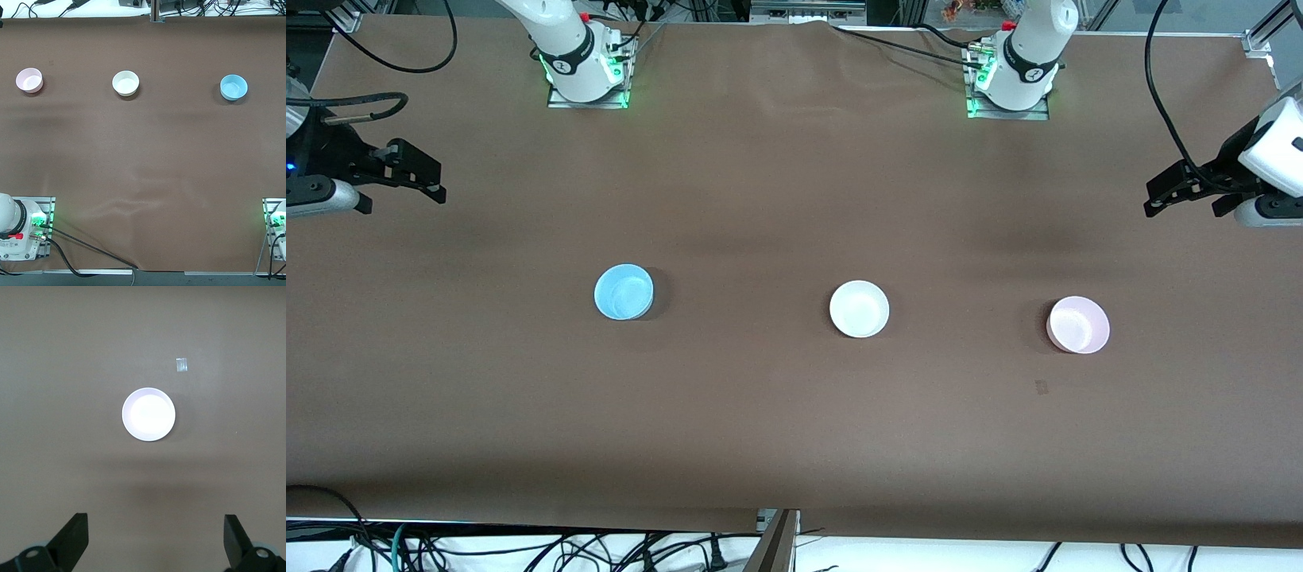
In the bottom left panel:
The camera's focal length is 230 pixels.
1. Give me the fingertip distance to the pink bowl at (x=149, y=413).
15.9 inches
